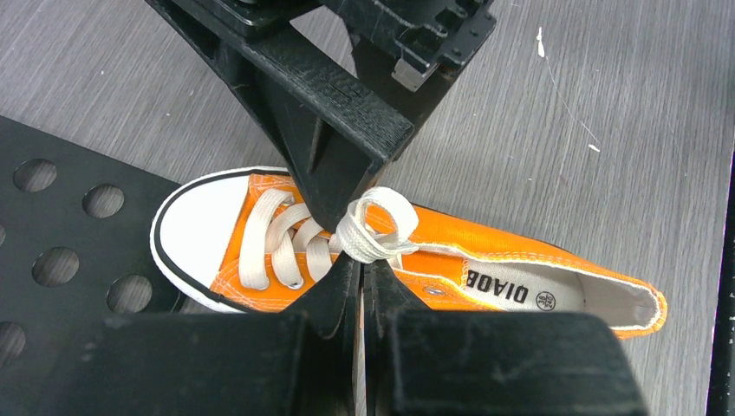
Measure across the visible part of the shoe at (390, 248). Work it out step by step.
True span ≈ 22.0 cm
Endpoints: (151, 233), (589, 261)
Span in pixels = √((589 − 151)² + (261 − 233)²) = 439 px
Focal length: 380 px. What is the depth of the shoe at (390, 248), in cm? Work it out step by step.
Distance from the camera = focal length × true span / span in pixels = 380 × 22.0 / 439 = 19.0 cm
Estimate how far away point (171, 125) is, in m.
0.25
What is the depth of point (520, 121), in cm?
26.3
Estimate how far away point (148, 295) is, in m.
0.21
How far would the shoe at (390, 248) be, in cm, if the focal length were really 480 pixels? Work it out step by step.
Distance from the camera = focal length × true span / span in pixels = 480 × 22.0 / 439 = 24.1 cm
